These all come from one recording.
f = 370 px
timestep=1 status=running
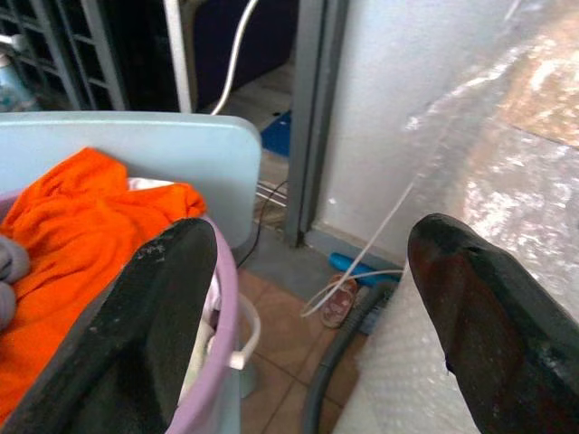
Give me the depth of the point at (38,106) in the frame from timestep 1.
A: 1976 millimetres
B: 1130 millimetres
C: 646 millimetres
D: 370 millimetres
B

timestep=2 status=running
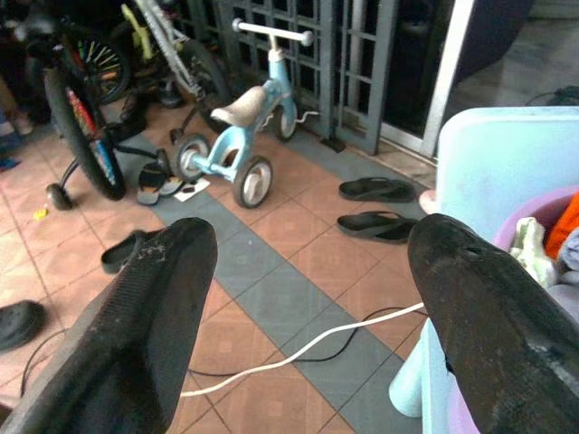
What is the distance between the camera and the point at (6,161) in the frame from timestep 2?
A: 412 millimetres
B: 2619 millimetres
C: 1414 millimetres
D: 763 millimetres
C

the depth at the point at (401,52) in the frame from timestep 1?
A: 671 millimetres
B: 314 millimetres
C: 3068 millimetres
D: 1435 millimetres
A

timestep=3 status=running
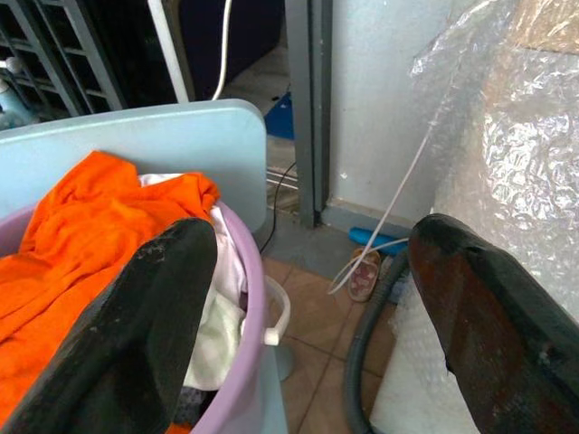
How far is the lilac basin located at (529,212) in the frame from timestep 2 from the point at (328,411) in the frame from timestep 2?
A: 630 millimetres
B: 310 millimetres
A

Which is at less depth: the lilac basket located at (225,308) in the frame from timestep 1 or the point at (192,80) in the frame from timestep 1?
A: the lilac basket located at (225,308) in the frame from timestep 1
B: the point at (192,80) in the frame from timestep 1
A

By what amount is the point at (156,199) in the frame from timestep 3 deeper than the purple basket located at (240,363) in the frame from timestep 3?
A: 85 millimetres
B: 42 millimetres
A

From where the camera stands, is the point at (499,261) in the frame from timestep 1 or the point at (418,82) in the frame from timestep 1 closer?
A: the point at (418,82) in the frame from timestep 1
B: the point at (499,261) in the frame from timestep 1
B

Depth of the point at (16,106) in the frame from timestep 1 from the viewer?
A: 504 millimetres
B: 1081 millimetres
B

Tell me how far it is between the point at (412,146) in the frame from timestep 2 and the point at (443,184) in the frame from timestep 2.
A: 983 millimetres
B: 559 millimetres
A

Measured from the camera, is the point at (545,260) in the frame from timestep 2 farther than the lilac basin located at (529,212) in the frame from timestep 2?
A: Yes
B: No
B

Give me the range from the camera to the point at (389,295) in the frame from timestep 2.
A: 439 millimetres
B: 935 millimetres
B

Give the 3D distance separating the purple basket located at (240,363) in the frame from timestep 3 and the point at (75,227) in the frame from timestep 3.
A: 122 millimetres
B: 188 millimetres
B

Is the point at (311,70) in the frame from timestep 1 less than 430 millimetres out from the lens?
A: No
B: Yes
A

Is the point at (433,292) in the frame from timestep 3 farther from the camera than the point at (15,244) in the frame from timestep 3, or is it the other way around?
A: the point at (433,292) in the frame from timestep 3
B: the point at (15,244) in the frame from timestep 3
B

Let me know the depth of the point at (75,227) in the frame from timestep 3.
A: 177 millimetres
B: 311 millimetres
B

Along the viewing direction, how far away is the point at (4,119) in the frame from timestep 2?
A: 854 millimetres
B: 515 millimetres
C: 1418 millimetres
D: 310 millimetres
C

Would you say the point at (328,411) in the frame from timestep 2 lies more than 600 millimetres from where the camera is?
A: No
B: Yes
B

